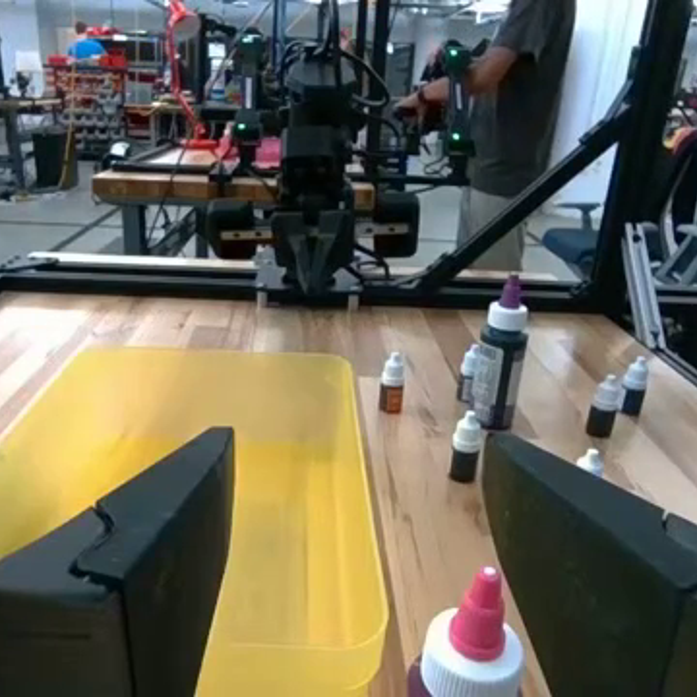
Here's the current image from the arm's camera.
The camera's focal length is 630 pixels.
Q1. If only the left half of the picture were kept, would the pink-capped bottle at pixel (471, 661) be cropped out?
A1. yes

Q2. If the camera turned toward the yellow tray at pixel (130, 399) and badly overshot, from which edge of the view would the yellow tray at pixel (130, 399) leave, left or right?
A2. right

